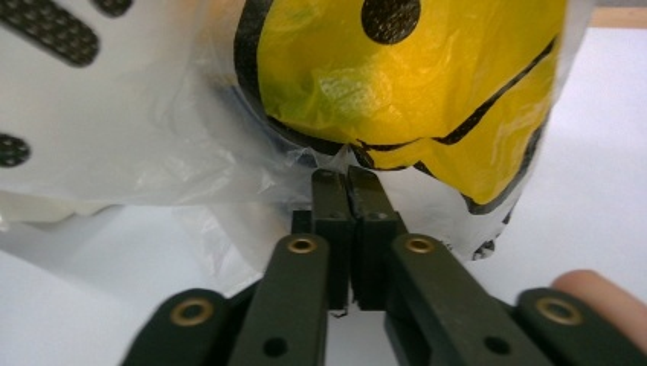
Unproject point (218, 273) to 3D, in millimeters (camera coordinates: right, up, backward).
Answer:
(-55, -48, -176)

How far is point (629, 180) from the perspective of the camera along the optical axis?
178 millimetres

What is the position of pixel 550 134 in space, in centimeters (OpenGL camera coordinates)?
(14.5, 3.0, -21.1)

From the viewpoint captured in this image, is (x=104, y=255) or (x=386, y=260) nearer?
(x=386, y=260)

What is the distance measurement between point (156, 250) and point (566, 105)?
11.12 inches

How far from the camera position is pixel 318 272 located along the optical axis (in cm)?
6.4

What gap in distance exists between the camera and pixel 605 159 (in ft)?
0.626

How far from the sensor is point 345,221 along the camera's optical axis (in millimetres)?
80

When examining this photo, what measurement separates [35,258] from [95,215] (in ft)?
0.126

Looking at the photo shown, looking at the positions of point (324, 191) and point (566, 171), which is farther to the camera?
point (566, 171)

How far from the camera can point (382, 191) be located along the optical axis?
3.62 inches

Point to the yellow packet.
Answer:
[405, 92]

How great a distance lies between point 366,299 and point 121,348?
0.138m

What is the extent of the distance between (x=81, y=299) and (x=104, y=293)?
1.3 centimetres

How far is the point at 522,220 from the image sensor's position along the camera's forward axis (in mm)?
172

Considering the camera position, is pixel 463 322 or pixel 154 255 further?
pixel 154 255

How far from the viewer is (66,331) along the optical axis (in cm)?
16.5

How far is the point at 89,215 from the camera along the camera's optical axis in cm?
21.9
